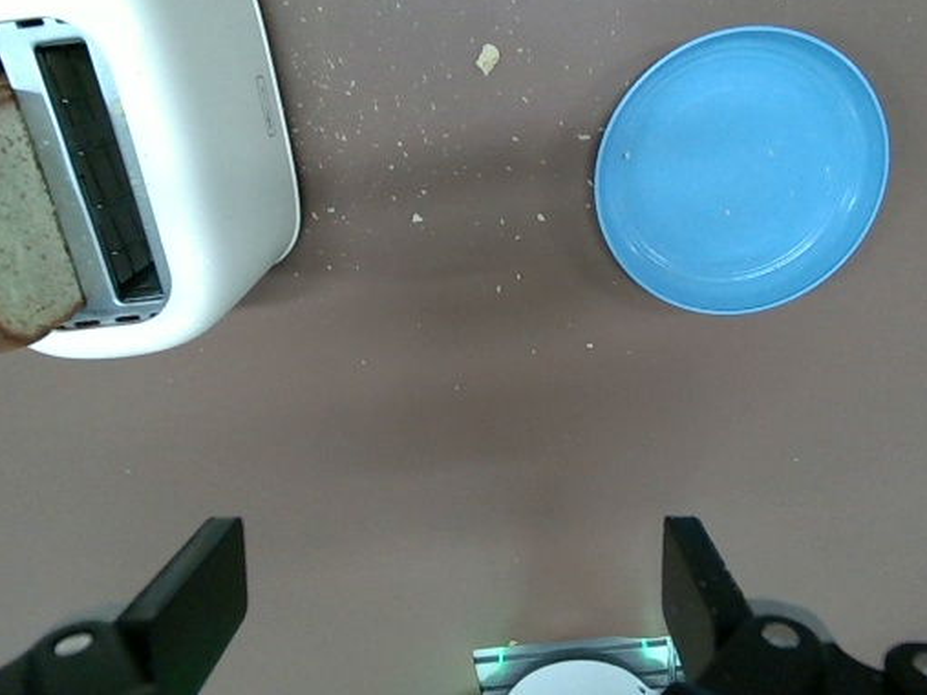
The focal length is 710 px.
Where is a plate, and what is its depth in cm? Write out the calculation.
Pixel: (741, 174)
Edge pixels: (596, 170), (887, 170)
Apparent size = 887 - 596 = 291 px
Actual size ≈ 19.6 cm
Depth = focal length · actual size / apparent size = 710 · 19.6 / 291 = 47.8 cm
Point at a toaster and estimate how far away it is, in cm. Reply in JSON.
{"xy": [119, 22], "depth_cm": 31.4}
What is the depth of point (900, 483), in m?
0.592
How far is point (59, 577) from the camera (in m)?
0.628
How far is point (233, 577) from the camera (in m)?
0.145
